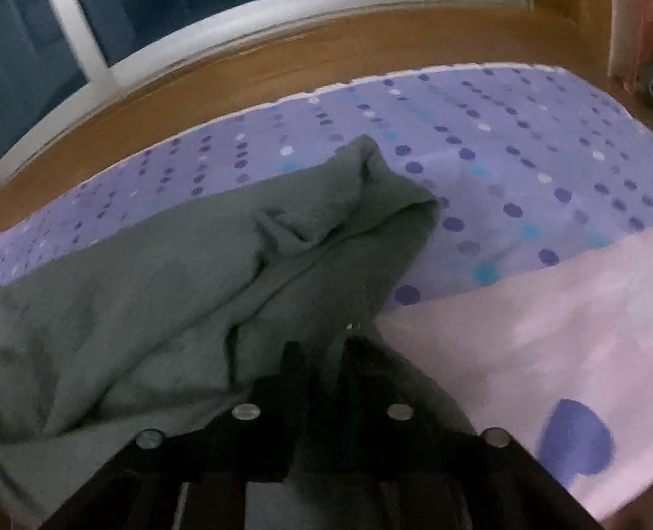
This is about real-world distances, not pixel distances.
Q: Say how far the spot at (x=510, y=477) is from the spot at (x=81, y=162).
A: 529 millimetres
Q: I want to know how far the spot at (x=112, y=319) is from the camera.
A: 153 millimetres
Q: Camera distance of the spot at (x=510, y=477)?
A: 50 millimetres
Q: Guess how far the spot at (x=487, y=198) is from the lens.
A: 181 millimetres
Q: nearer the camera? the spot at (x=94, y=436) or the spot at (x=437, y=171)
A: the spot at (x=94, y=436)
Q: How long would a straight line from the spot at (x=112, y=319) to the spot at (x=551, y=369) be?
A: 228 millimetres
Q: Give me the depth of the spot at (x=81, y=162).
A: 347 millimetres
